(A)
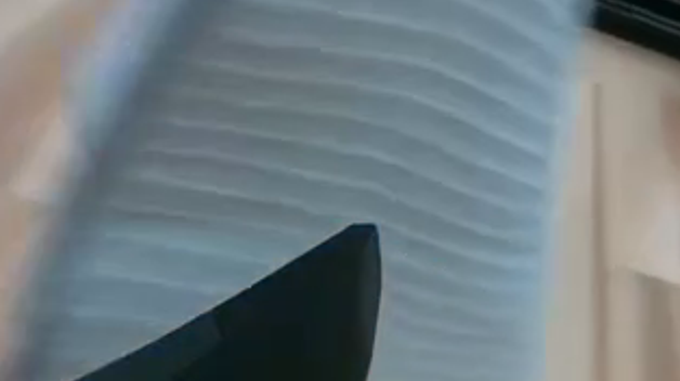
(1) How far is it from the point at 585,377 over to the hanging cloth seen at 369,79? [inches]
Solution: 8.1
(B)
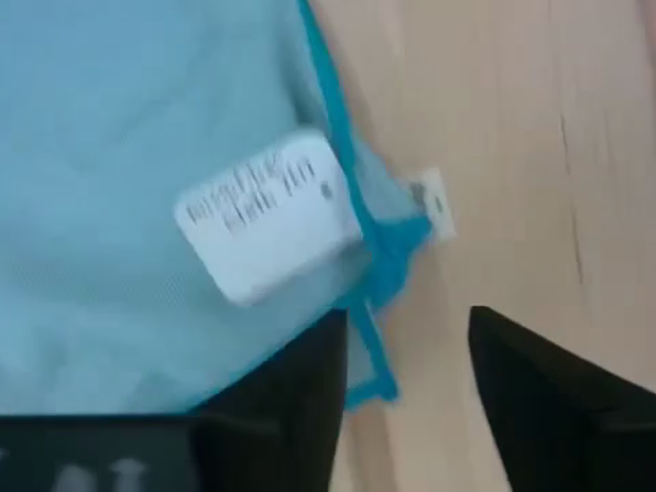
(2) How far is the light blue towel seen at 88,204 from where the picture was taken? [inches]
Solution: 6.5
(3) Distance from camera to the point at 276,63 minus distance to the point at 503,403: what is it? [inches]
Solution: 2.7
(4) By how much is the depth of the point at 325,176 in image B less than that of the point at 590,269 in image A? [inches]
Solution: 7.2
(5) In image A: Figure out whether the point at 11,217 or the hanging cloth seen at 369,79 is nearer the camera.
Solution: hanging cloth seen at 369,79
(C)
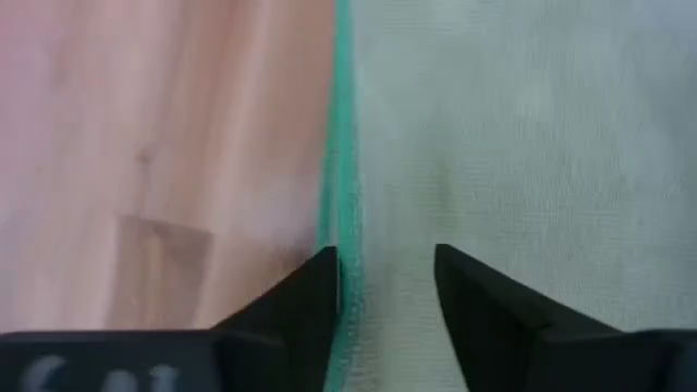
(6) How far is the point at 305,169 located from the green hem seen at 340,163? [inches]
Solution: 0.5
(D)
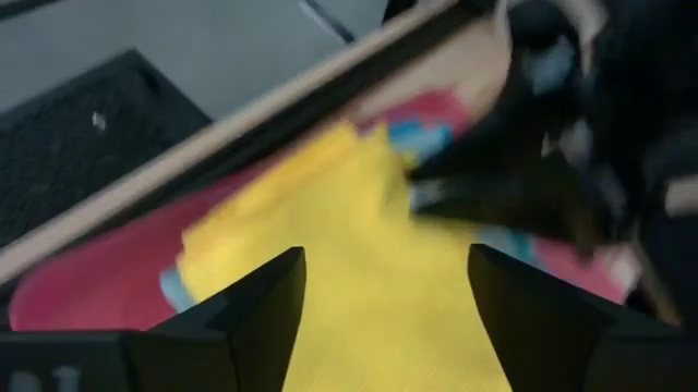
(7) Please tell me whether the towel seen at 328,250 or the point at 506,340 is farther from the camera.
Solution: towel seen at 328,250
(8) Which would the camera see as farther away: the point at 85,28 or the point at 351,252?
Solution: point at 85,28
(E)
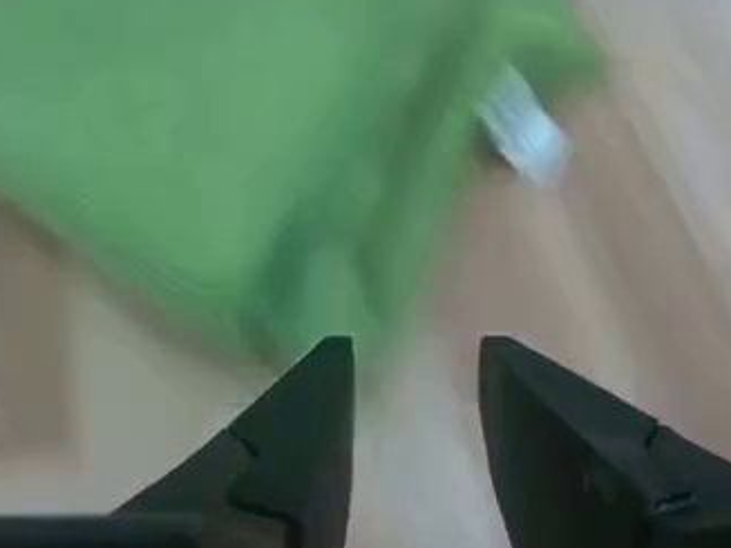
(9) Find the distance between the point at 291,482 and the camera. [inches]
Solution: 2.5
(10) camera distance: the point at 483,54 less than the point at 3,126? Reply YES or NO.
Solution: NO
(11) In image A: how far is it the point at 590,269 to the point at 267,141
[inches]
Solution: 9.4
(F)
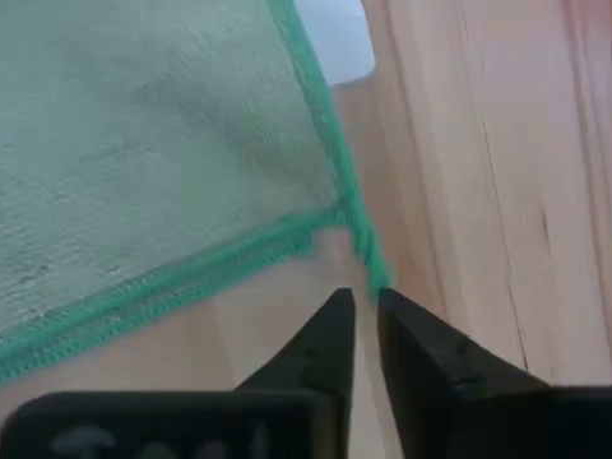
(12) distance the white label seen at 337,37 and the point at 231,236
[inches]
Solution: 2.9
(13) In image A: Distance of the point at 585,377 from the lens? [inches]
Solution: 11.4
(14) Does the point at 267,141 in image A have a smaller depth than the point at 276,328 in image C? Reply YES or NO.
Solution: NO
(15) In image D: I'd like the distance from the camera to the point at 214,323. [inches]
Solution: 2.4
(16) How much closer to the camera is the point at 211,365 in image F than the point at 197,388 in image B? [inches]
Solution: 1.4
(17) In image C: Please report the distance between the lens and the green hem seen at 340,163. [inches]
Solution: 5.4
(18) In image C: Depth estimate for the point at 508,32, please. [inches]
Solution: 5.5
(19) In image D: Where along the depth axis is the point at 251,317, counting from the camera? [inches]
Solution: 2.5
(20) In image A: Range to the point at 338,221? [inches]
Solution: 6.2
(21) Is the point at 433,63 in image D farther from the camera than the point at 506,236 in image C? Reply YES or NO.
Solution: YES
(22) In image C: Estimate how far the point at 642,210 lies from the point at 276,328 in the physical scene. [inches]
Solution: 5.6
